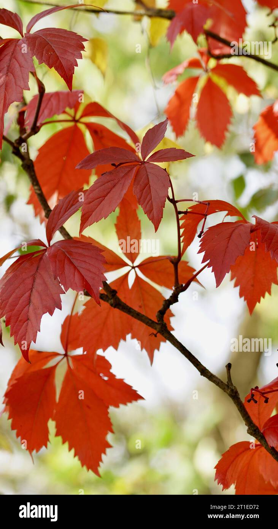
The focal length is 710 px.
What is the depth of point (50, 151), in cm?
70.7
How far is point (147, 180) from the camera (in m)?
0.512
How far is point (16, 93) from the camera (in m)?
0.520
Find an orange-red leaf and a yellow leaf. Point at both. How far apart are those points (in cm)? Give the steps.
Orange-red leaf: pixel (61, 165), depth: about 70.6 cm
Yellow leaf: pixel (97, 53), depth: about 84.3 cm
Offset in the image plane: about 15.5 cm
Depth offset = 84.3 - 70.6 = 13.7 cm
Total distance = sqrt(offset in the image plane^2 + depth offset^2) = sqrt(15.5^2 + 13.7^2) = 20.7 cm
